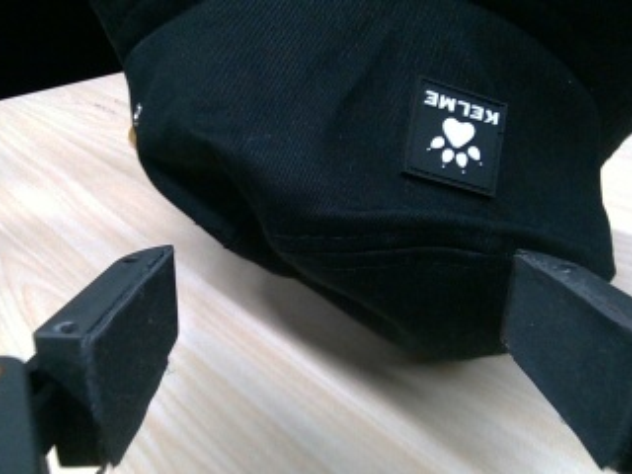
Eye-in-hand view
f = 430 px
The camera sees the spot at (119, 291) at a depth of 7.4cm.
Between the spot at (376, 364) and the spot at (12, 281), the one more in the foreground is the spot at (376, 364).
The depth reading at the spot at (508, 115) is 15.8cm.
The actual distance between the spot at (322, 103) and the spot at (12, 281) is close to 23.9cm.
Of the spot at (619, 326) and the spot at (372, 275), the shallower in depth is the spot at (619, 326).
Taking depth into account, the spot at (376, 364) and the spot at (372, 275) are 8.2cm apart.
